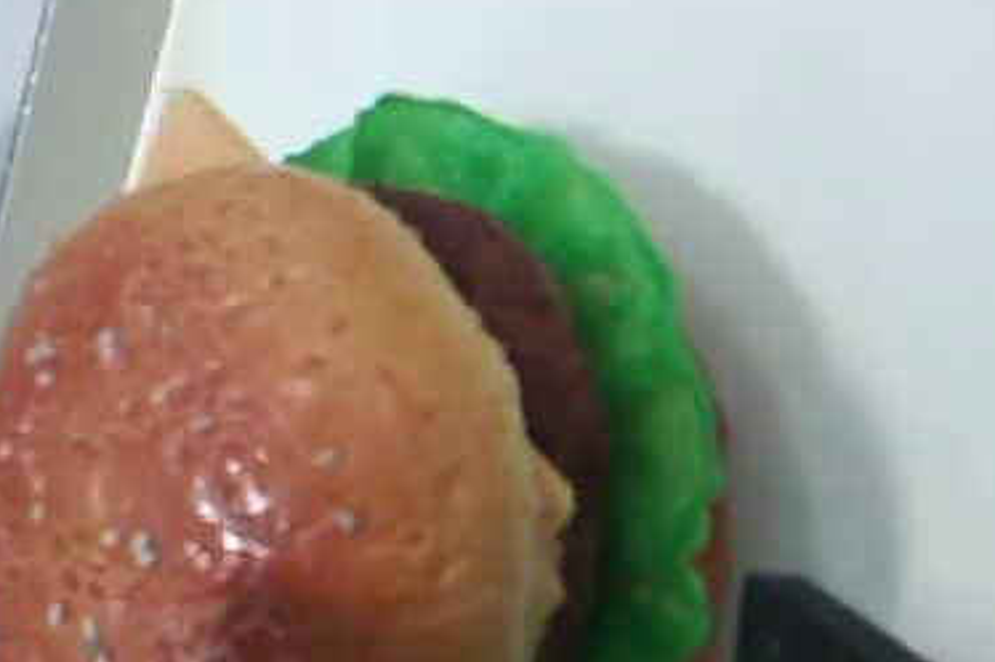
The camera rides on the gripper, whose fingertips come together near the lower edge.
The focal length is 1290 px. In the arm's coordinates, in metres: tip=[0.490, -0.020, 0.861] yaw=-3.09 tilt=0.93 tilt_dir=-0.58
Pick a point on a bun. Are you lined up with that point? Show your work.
Bun: at (262, 519)
Spot straight below the gripper: (461, 649)
Error right in the image: about -0.014 m
Error up in the image: about 0.013 m
Image right, in the arm's axes = (cos(yaw), sin(yaw)) = (cos(-3.09), sin(-3.09)) = (-0.999, -0.052)
Image up, in the arm's axes = (-sin(yaw), cos(yaw)) = (0.052, -0.999)
Move = error right * image right + error up * image up = -0.014 * (-0.999, -0.052) + 0.013 * (0.052, -0.999) = (0.015, -0.012) m
Goal = tip + move = (0.490, -0.020) + (0.015, -0.012) = (0.505, -0.032) m
Length of the move = sqrt(0.015^2 + (-0.012)^2) = 0.019 m
Lined up (within 0.02 m)? 0.019 < 0.02, so yes
